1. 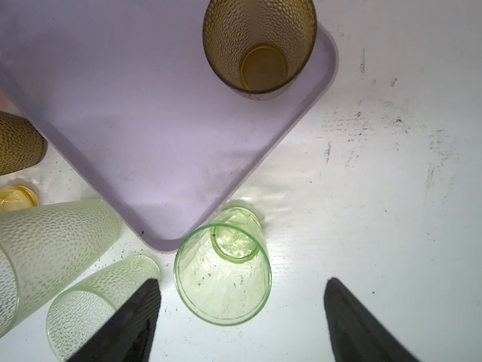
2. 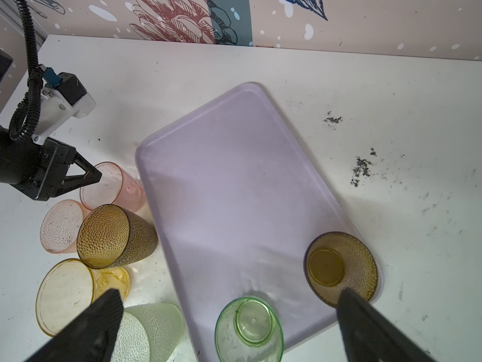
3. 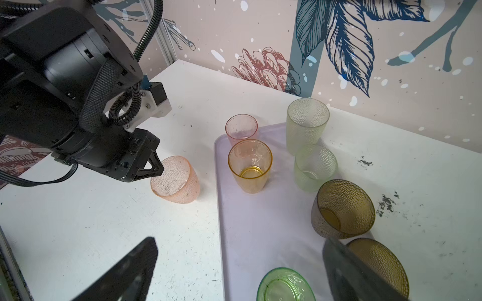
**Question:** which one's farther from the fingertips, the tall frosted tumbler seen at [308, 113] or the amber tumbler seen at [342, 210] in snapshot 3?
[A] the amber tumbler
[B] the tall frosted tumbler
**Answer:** B

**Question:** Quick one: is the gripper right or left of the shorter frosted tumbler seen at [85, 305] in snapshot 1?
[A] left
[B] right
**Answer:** B

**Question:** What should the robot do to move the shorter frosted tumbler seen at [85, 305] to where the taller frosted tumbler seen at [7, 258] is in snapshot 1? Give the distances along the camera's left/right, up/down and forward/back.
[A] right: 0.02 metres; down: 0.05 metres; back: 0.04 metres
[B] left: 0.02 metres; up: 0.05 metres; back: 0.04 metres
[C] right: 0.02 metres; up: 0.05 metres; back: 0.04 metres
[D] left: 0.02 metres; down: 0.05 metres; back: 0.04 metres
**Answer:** B

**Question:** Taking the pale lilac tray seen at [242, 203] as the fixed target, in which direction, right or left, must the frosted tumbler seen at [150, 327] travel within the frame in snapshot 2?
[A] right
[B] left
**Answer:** A

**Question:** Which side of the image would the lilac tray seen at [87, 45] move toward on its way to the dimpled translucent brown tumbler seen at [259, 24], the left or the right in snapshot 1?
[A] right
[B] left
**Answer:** A

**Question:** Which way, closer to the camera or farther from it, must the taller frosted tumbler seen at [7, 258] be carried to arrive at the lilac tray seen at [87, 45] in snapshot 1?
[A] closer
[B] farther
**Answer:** B

